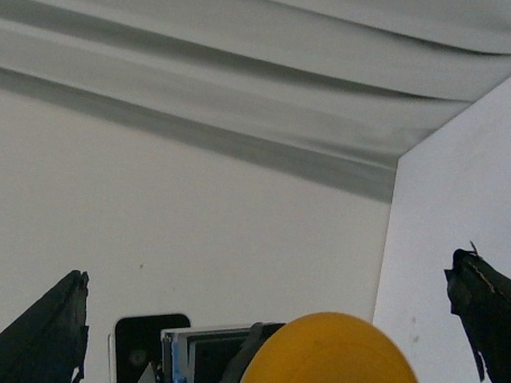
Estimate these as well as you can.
Input: If the gripper were to line up with the yellow cap, would it shift left or right?
Output: right
